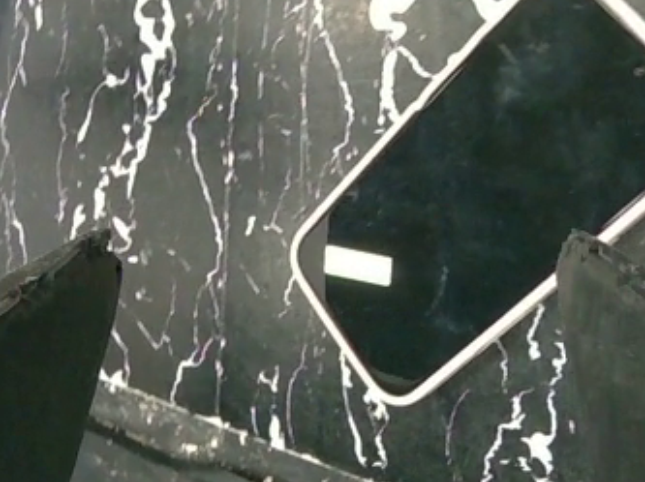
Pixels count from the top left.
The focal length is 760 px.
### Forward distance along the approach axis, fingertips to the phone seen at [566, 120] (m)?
0.073 m

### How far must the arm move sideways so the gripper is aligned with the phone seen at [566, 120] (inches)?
2.7 in right

